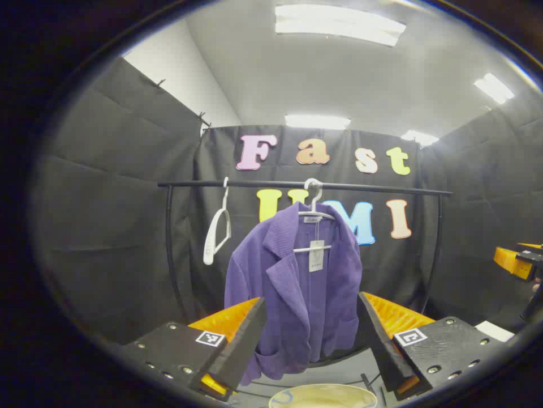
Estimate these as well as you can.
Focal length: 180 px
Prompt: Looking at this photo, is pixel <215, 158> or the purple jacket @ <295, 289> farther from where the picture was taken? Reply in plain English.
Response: Pixel <215, 158> lies farther out.

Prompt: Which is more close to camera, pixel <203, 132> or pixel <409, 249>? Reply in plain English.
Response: I'd say pixel <409, 249>.

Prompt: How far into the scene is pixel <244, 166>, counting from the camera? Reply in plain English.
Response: The camera is 1.315 metres from pixel <244, 166>.

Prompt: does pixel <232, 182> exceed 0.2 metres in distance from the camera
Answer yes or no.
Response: yes

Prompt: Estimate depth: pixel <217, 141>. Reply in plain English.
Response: Depth: 1.355 metres.

